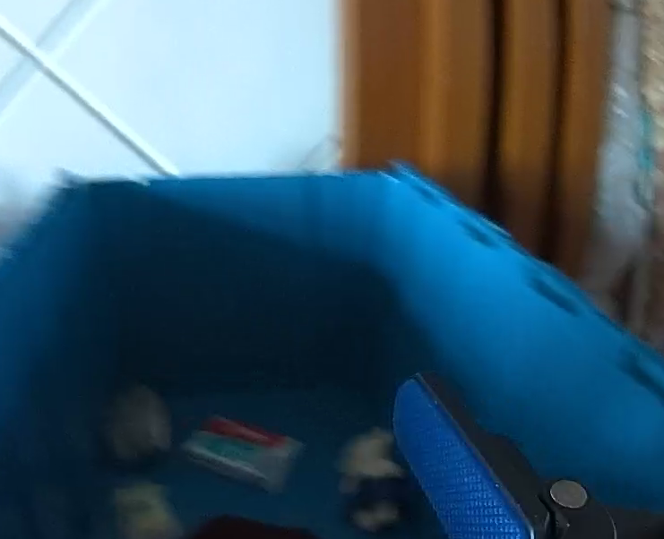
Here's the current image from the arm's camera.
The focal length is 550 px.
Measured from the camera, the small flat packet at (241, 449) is fifty-eight centimetres away.
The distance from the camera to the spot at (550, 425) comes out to thirty-four centimetres.
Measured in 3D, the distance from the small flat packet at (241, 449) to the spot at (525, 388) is thirty-three centimetres.
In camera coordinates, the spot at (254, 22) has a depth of seventy-three centimetres.
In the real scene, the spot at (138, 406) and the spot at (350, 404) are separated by twenty-seven centimetres, point to point.
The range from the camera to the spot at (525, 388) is thirty-seven centimetres.
